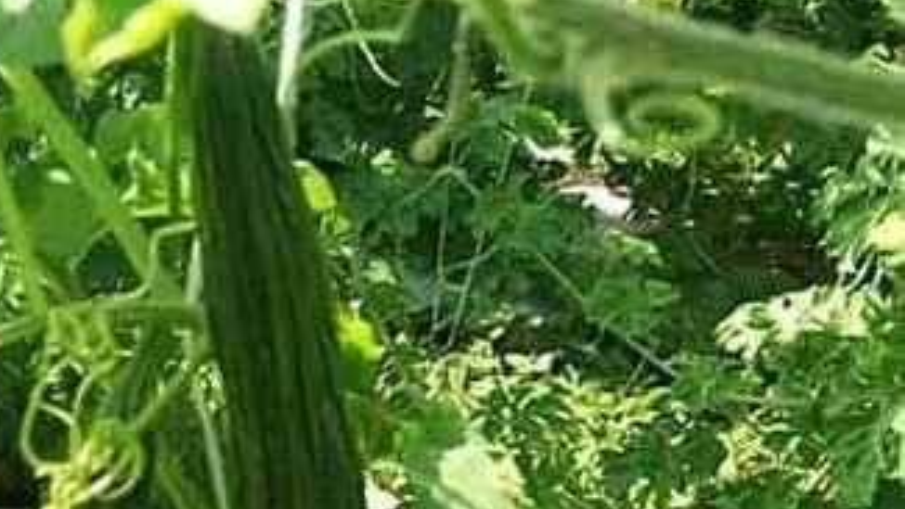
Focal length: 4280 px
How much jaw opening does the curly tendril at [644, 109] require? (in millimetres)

roughly 20 mm

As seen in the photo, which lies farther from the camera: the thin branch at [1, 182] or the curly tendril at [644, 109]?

That would be the thin branch.

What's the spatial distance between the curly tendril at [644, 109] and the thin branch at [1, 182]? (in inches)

It's about 11.6 in.

